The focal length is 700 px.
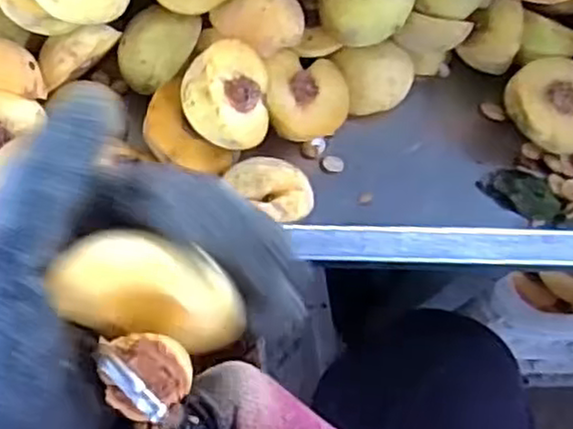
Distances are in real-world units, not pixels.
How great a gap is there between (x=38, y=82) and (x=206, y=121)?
114 millimetres

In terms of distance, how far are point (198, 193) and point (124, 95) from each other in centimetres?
29.1

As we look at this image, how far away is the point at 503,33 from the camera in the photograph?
506mm

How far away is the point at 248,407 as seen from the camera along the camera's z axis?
276 mm

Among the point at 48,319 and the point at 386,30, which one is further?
the point at 386,30

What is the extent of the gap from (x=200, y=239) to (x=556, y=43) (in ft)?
1.241

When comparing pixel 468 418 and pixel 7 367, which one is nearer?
pixel 7 367

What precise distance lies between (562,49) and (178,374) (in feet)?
1.291

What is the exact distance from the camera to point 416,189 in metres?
0.513

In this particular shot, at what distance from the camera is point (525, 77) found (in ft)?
1.676

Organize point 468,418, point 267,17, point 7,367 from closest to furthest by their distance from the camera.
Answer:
point 7,367, point 267,17, point 468,418

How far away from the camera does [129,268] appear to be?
0.733ft

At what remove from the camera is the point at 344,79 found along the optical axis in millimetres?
499

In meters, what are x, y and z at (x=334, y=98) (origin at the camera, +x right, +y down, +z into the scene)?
(0.032, -0.081, 0.489)

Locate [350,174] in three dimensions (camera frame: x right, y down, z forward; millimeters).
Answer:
(43, -30, 509)

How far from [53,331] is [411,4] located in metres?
0.346

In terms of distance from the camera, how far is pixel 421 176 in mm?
513

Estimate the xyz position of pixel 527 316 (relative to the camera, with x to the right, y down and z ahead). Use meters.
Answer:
(0.197, 0.082, 0.643)

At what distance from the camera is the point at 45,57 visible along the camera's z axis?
436 mm

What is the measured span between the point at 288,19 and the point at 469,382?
10.89 inches

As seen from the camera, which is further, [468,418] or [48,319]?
[468,418]

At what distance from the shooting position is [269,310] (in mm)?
244

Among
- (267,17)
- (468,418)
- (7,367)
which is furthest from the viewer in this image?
(468,418)
